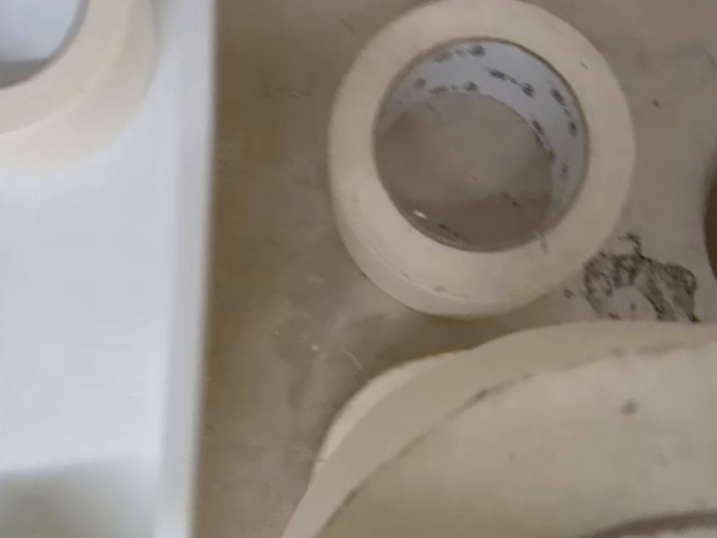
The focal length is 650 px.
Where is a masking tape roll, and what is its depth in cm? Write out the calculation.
Position in the image: (478, 45)
Opposite edges: (329, 162), (632, 148)
Size in pixels = √((632 − 329)² + (162 − 148)²) = 303 px
Physical size ≈ 11.4 cm
Distance = focal length × physical size / size in pixels = 650 × 11.4 / 303 = 24.5 cm
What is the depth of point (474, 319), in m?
0.269
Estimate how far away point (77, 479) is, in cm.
26.1
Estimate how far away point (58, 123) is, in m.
0.253
